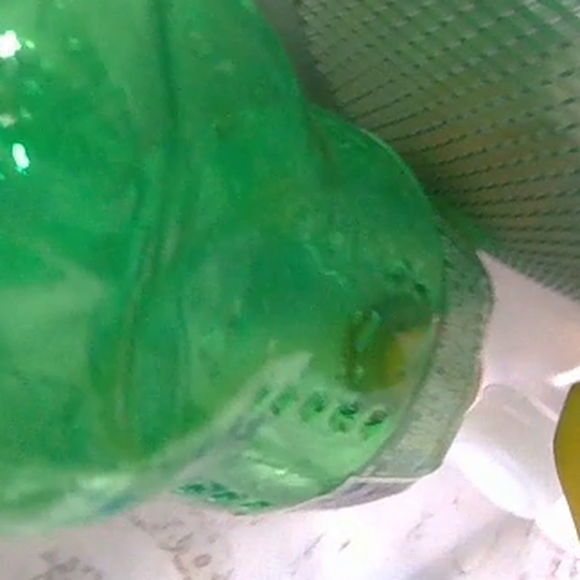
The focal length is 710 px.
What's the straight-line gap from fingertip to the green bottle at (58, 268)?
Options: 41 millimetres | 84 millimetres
41 millimetres
